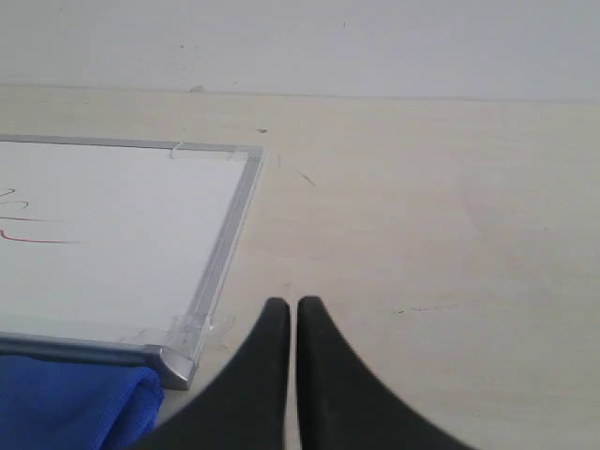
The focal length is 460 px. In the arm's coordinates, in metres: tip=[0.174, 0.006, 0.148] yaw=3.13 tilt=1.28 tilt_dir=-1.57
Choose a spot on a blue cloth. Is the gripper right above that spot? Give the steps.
Blue cloth: pixel (70, 408)
Going straight down, the gripper lands: below the picture
Offset right in the picture ≈ -0.123 m
Offset up in the picture ≈ 0.057 m
Picture right, in the arm's axes = (cos(yaw), sin(yaw)) = (cos(3.13), sin(3.13)) = (-1.000, 0.012)
Picture up, in the arm's axes = (-sin(yaw), cos(yaw)) = (-0.012, -1.000)
Move = offset right · picture right + offset up · picture up = -0.123 · (-1.000, 0.012) + 0.057 · (-0.012, -1.000) = (0.122, -0.058) m
Target = tip + move = (0.174, 0.006) + (0.122, -0.058) = (0.296, -0.052) m
Distance to move = √(0.122² + (-0.058)²) = 0.135 m
Lined up (within 0.02 m)? 0.135 ≥ 0.02, so no
